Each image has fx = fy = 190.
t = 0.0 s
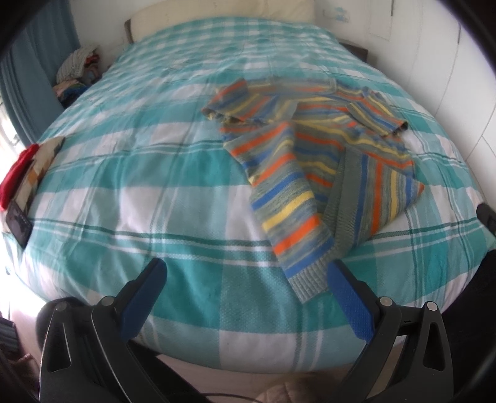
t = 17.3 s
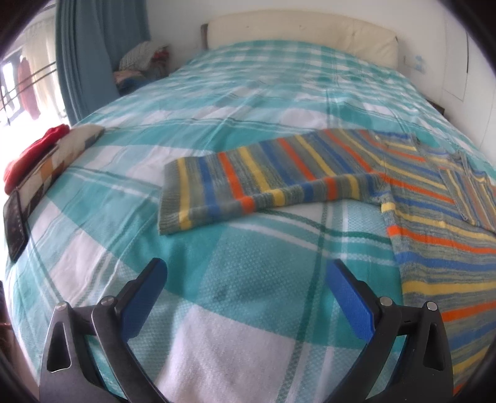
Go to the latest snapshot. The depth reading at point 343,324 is 9.4cm.
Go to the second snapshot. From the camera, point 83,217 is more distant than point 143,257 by 3.8cm.
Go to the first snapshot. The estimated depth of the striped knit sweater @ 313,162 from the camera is 24.3cm.
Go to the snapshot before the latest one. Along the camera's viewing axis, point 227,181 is 24.5cm out.
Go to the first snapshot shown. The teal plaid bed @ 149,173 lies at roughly 26.5cm from the camera.
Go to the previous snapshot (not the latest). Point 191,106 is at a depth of 36.1cm.
